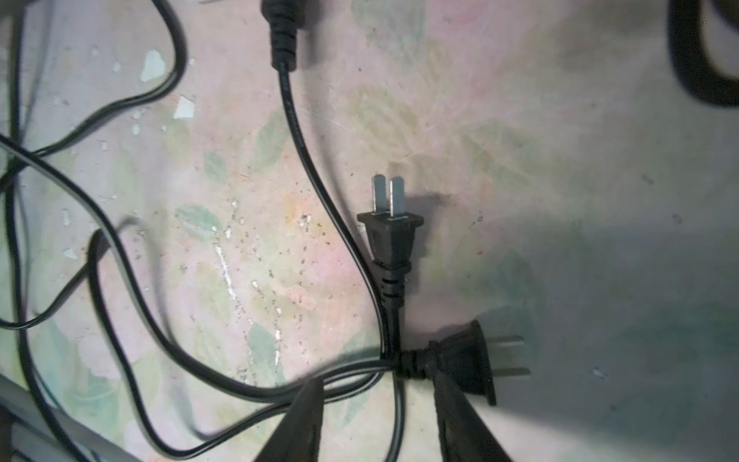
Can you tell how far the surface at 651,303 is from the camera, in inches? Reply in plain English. The distance between the lens and the surface at 651,303 is 3.9 inches.
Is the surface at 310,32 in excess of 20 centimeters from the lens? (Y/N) N
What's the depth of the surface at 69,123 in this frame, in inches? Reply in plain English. The range from the camera to the surface at 69,123 is 7.2 inches.
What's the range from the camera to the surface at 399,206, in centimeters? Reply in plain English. The surface at 399,206 has a depth from the camera of 11.1 centimeters.
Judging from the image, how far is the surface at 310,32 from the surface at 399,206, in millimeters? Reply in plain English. The distance from the surface at 310,32 to the surface at 399,206 is 96 millimeters.
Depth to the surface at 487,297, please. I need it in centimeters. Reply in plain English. From where the picture was taken, the surface at 487,297 is about 11.4 centimeters away.
